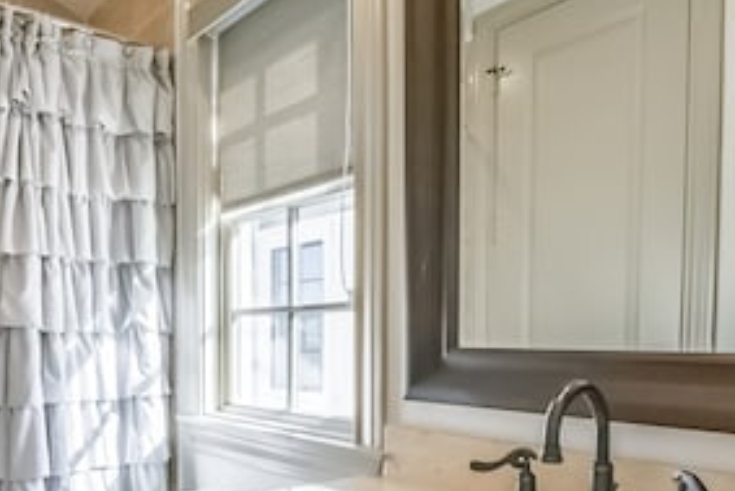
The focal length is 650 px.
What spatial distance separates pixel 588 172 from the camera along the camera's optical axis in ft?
3.81

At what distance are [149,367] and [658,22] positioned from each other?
142 cm

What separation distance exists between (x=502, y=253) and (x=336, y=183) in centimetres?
50

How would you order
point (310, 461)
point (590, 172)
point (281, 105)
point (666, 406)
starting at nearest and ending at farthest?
point (666, 406)
point (590, 172)
point (310, 461)
point (281, 105)

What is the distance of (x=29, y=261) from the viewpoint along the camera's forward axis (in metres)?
1.53

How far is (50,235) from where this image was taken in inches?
63.2

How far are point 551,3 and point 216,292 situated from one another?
1099 millimetres

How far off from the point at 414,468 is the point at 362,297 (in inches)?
14.0

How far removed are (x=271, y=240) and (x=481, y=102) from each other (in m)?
0.73

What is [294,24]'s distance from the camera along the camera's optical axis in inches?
68.9

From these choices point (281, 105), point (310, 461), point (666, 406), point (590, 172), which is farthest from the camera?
point (281, 105)

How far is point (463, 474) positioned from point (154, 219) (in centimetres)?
117

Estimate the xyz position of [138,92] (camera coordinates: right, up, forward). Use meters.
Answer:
(-0.69, 0.45, 1.91)

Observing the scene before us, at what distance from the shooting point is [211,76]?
1950mm

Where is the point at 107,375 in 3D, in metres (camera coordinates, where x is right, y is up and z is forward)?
(-0.73, -0.36, 1.70)

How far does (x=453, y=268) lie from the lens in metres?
1.26

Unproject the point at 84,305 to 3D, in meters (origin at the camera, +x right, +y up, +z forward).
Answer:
(-0.78, -0.16, 1.67)

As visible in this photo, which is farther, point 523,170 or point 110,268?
point 110,268

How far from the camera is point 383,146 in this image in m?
1.39

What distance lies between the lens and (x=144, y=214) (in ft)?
6.06

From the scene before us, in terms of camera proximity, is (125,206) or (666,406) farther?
(125,206)

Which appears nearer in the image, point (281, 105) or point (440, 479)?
point (440, 479)

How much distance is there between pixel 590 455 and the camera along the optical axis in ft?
3.35
